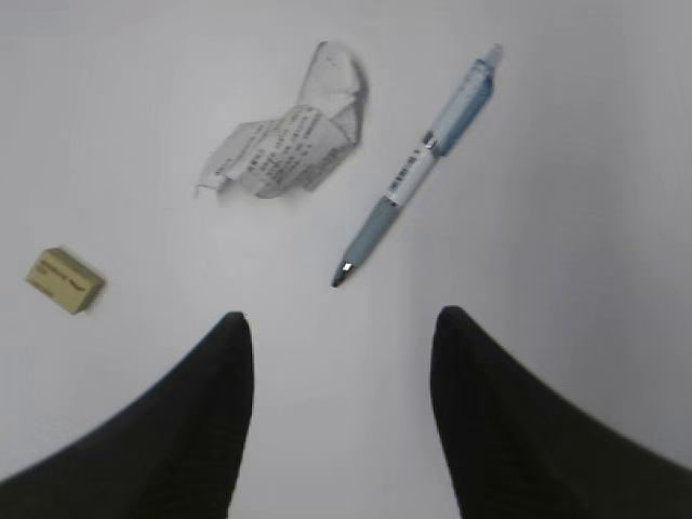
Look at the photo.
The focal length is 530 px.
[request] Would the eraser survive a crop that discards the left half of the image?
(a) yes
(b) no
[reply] b
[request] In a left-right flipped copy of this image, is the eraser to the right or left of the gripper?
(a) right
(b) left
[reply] a
